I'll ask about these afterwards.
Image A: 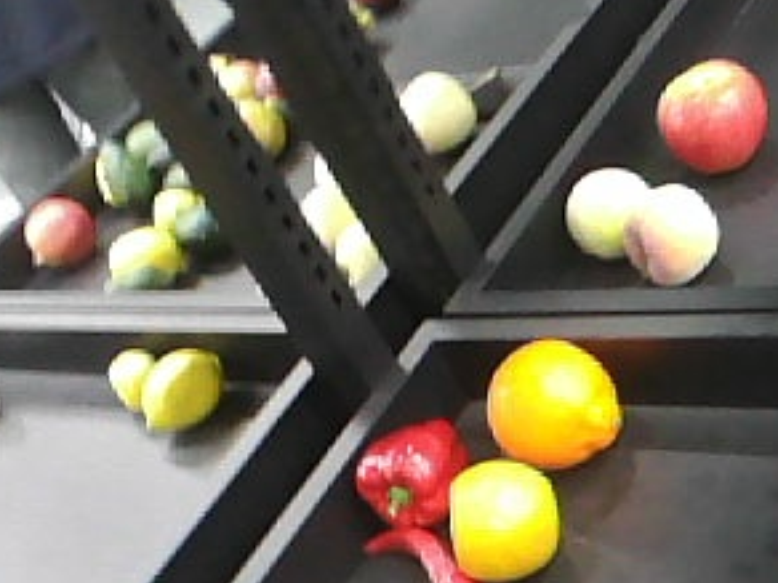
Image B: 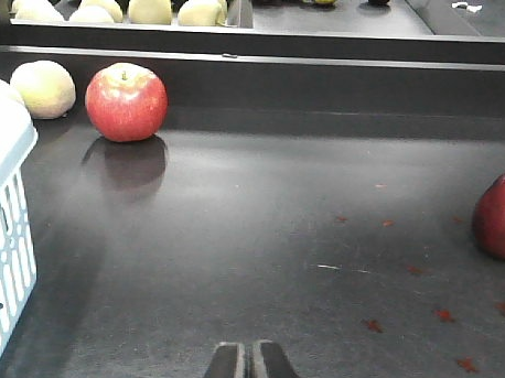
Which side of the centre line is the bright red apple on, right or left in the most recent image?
left
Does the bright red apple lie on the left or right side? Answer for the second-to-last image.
right
